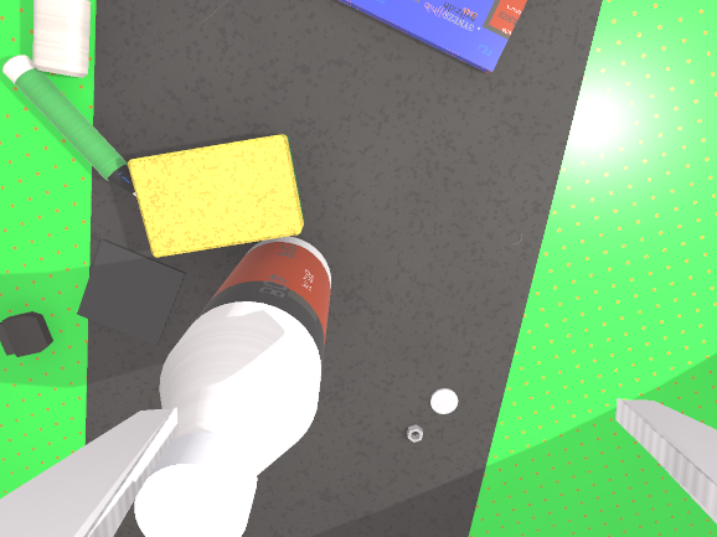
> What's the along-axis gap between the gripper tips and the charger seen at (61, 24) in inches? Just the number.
7.2
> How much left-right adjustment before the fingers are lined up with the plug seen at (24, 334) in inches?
left 8.5
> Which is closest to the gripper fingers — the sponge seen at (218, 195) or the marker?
sponge
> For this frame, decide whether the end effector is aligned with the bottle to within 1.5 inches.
No.
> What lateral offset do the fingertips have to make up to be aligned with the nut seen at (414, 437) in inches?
right 1.4
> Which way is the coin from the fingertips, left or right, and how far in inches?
right 2.2
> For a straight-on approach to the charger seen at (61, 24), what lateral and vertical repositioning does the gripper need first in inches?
left 6.4, up 4.8
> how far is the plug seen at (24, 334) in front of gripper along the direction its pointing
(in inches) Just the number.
8.1
